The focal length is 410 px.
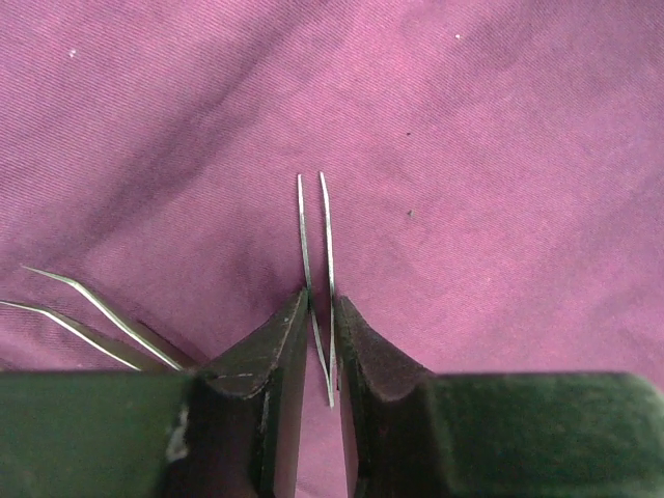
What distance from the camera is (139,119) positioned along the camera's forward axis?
10.9 centimetres

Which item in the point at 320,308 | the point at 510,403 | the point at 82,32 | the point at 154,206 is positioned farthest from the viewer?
the point at 320,308

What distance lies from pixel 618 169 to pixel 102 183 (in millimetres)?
190

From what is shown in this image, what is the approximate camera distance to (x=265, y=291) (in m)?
0.143

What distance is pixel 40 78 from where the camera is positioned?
0.100 metres

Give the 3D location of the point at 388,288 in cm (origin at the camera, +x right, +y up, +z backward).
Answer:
(2.5, -1.4, -15.7)

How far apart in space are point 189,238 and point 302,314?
0.141 ft

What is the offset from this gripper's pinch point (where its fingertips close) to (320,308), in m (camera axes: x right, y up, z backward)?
(0.000, -0.002, -0.003)

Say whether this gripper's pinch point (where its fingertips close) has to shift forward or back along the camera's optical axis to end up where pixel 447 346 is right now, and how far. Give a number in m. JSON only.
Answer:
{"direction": "forward", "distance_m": 0.028}

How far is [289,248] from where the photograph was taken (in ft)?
0.455

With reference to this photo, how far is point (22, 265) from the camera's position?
115 millimetres

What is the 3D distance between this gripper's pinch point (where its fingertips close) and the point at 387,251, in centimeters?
3.1

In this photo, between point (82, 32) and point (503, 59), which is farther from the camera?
point (503, 59)

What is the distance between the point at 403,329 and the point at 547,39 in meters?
0.116

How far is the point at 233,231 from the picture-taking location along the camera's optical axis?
131 millimetres

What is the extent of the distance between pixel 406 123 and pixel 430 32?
0.089 ft

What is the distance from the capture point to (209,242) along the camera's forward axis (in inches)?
5.12

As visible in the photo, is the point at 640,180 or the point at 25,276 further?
the point at 640,180

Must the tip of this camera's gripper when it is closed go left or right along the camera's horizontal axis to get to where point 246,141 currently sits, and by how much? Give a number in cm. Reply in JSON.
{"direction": "left", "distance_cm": 2.1}

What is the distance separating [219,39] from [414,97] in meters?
0.061

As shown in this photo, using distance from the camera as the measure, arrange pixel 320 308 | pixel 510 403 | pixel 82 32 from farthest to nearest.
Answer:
pixel 320 308 → pixel 82 32 → pixel 510 403

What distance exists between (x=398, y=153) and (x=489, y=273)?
0.068 metres

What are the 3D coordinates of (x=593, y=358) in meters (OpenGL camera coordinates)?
(0.142, -0.056, -0.212)

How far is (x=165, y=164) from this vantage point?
0.379 ft

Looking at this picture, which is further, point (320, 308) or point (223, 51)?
point (320, 308)

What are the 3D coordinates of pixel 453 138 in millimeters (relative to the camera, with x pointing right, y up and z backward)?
(45, 39, -139)

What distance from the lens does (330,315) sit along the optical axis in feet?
0.507
